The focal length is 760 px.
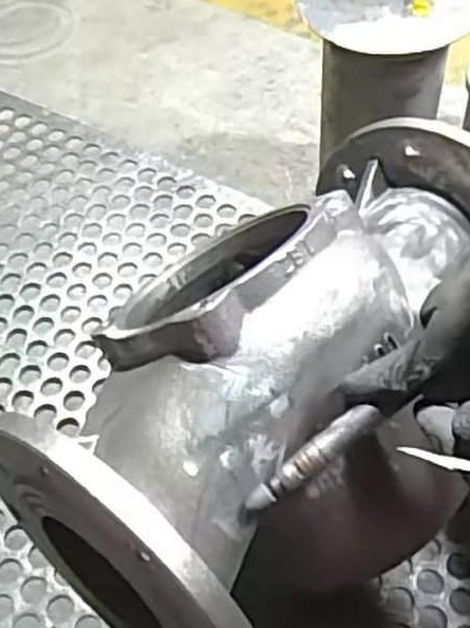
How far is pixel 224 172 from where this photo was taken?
2.778 ft

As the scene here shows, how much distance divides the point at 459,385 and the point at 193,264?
24.1cm

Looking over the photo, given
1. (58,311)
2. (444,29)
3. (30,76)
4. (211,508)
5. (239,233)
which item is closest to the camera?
(211,508)

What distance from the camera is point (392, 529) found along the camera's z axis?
0.453m

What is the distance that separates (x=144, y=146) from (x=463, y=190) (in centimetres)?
43.5

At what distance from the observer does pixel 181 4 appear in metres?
1.028

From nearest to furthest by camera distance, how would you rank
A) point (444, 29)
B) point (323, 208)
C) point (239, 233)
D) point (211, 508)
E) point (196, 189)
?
point (211, 508)
point (323, 208)
point (239, 233)
point (444, 29)
point (196, 189)

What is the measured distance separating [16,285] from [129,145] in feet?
0.733

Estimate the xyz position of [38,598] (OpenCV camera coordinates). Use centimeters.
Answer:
(-15.0, 21.7, 58.6)

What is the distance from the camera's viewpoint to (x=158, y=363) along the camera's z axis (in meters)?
0.433

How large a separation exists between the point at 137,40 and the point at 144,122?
0.547 feet

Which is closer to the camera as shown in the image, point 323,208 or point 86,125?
point 323,208

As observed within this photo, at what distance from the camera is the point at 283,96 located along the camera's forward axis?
2.965 feet

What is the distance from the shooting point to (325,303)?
42.0 cm

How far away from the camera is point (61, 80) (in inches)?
37.48

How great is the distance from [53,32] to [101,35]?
2.49 inches

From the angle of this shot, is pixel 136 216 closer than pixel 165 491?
No

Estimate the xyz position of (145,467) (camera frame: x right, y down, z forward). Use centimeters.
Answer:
(-4.7, 8.1, 40.2)

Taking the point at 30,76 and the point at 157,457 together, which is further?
the point at 30,76

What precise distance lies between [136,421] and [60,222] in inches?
17.43

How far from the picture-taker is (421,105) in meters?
0.673

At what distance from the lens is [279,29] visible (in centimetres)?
99.3

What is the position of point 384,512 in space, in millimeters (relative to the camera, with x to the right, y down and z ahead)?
(89, 118, 449)
